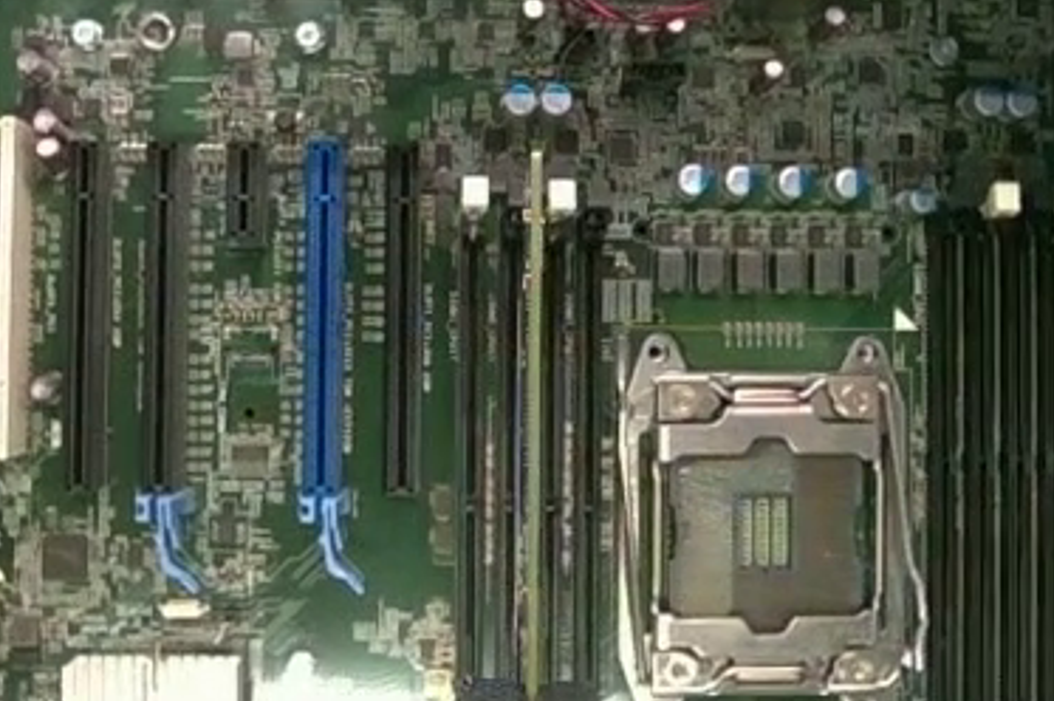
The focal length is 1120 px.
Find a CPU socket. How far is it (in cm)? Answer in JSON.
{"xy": [764, 549], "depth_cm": 29.0}
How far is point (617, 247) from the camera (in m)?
0.293
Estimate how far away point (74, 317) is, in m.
0.281
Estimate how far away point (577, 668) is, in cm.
28.9
